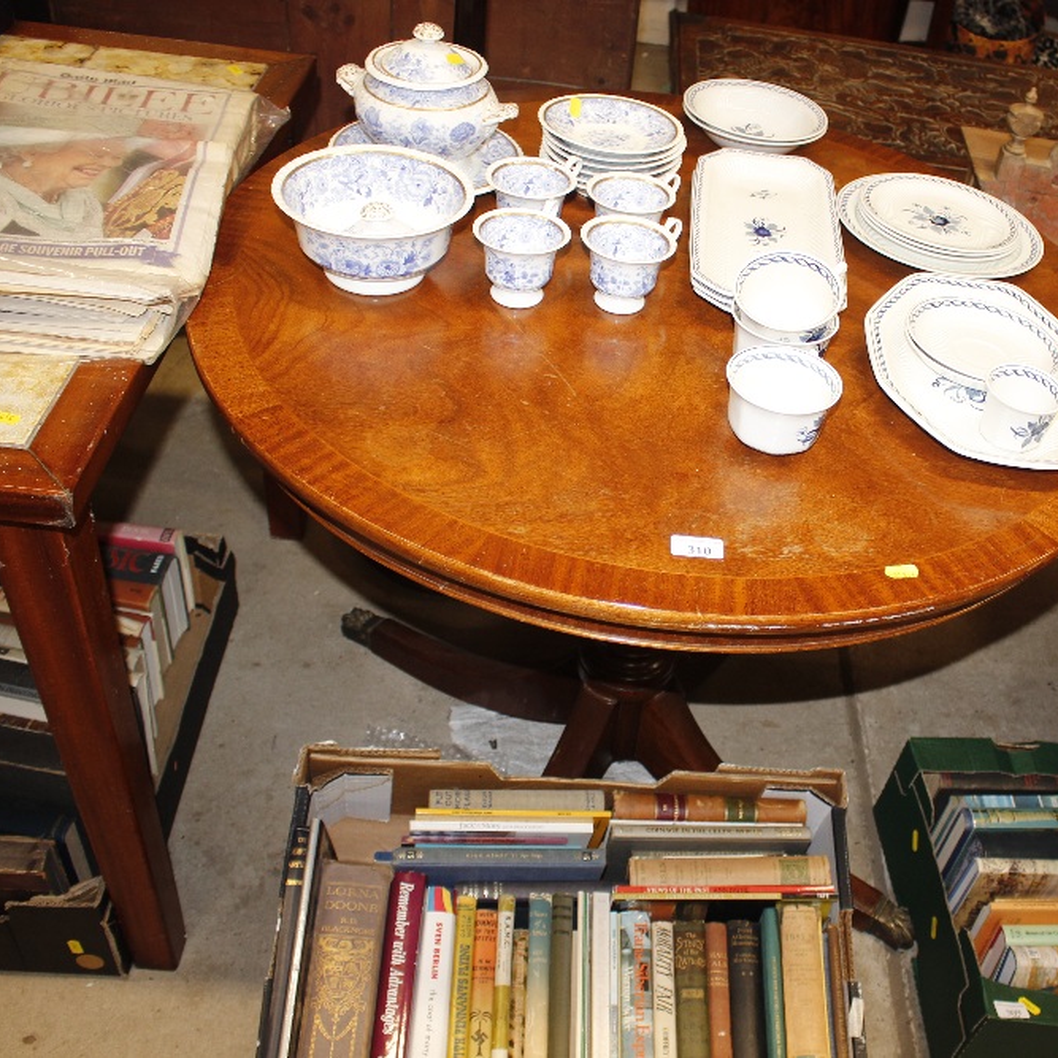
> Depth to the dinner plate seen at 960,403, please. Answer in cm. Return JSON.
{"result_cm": 155.9}
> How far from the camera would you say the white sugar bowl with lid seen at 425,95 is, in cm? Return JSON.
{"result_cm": 162.2}
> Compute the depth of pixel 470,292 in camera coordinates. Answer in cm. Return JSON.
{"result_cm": 163.3}
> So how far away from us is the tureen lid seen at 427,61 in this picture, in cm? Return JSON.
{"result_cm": 164.2}
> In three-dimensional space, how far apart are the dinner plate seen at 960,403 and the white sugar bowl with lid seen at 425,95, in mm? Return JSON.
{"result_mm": 613}
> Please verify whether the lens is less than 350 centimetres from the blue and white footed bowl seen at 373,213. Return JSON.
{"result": true}
